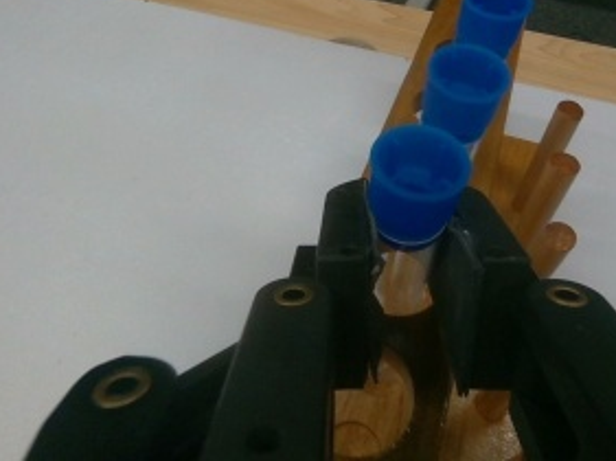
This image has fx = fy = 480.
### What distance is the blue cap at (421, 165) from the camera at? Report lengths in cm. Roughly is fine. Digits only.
7

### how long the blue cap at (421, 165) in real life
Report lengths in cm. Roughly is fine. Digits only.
2

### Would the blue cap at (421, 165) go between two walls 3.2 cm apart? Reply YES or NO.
YES

